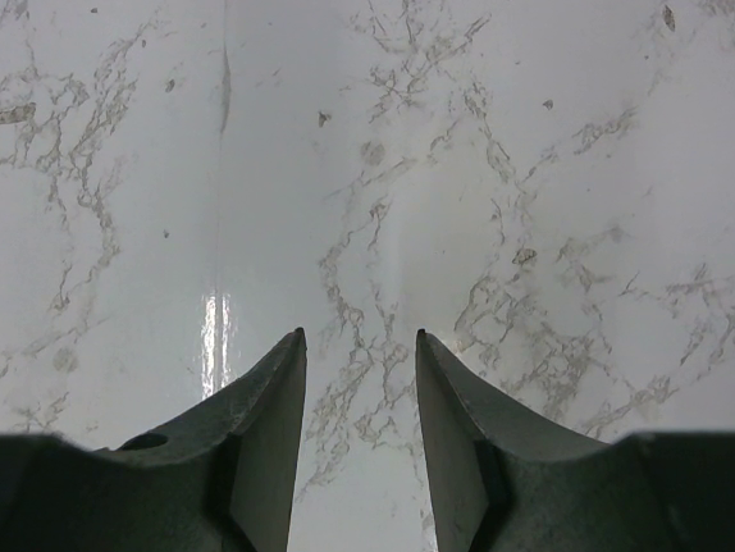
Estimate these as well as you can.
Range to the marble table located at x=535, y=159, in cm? About 26.3 cm
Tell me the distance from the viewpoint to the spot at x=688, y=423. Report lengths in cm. About 25.6 cm
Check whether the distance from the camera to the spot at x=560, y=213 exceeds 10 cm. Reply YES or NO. YES
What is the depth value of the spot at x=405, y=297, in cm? About 26.0 cm
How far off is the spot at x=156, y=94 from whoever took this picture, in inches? About 10.5 in
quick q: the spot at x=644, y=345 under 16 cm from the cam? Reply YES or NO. NO
